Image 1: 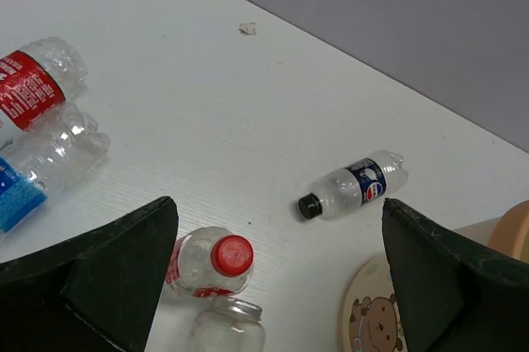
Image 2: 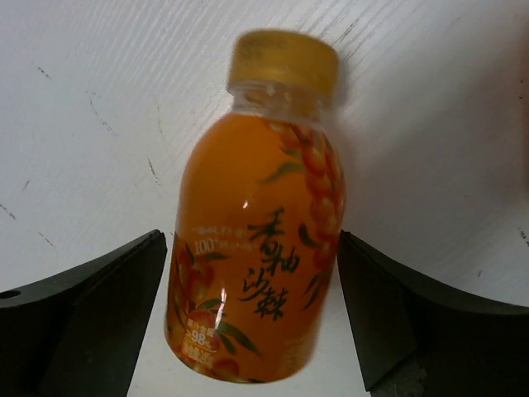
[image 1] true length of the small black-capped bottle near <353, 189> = 15.6 centimeters
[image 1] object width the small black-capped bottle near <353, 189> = 5.5 centimeters
